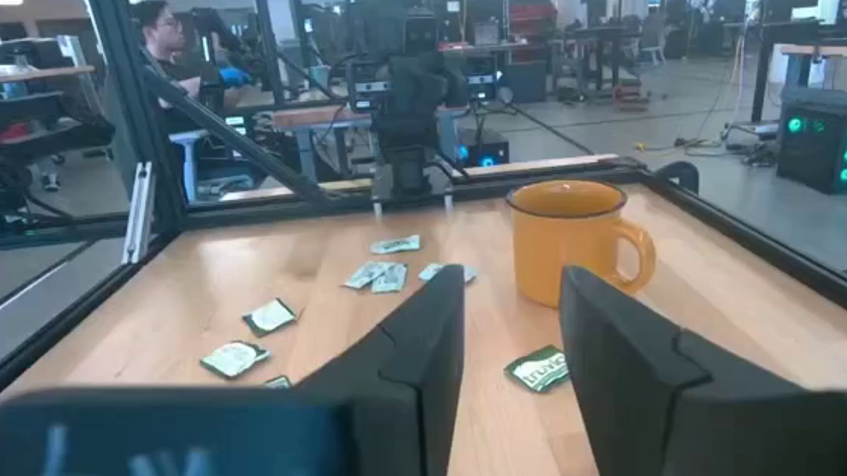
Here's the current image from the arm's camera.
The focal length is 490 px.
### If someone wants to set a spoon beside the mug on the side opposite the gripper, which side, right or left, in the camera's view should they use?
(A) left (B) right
(B)

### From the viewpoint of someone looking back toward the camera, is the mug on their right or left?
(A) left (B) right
(A)

